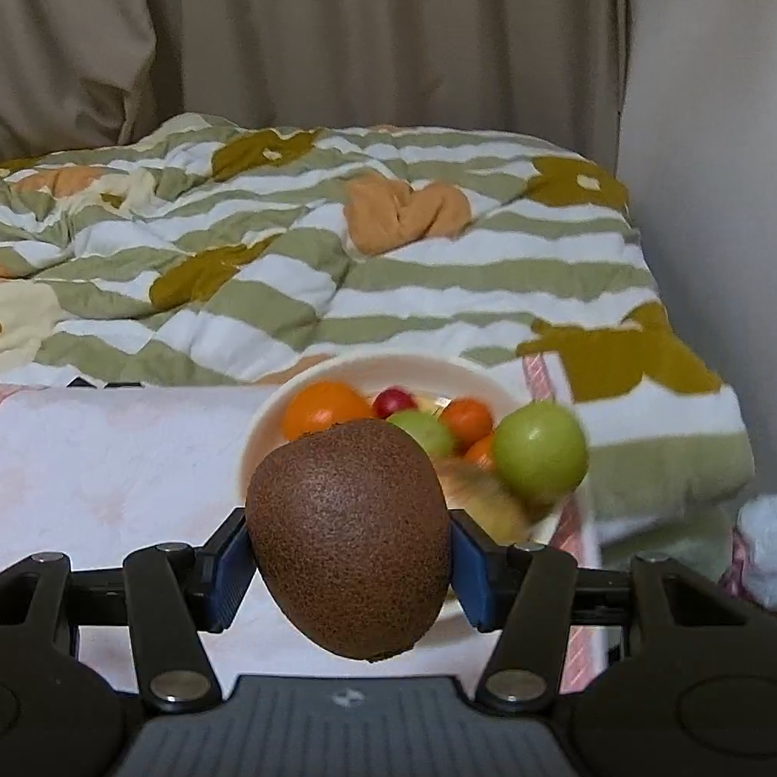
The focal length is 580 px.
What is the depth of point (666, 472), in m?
0.485
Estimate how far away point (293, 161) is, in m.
1.119
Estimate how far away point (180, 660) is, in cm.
6.4
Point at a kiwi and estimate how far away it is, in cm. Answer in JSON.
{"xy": [344, 513], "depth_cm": 11.9}
